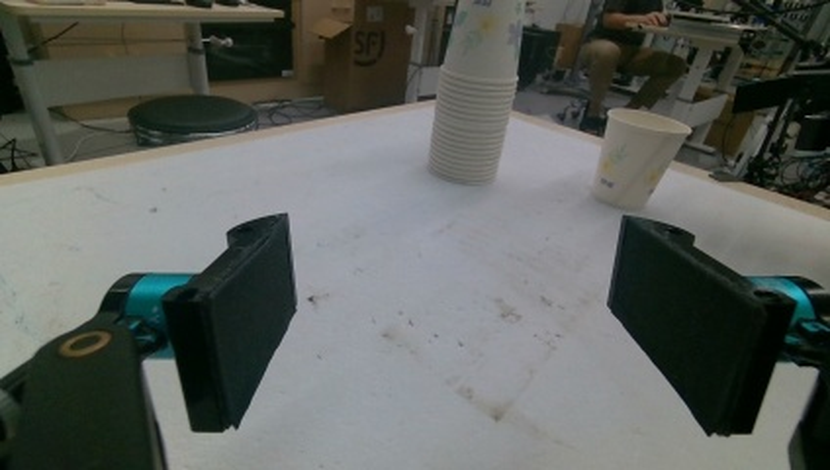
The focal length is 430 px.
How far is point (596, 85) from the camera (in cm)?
287.1
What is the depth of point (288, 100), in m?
2.791
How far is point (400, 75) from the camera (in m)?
2.727
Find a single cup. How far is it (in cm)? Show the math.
Position in the image: (635, 159)
Edge pixels: (601, 151), (667, 169)
Size in pixels = √((667 - 601)² + (169 - 151)²) = 68 px
True size ≈ 6.0 cm
Depth = focal length × true size / size in pixels = 430 × 6.0 / 68 = 37.9 cm
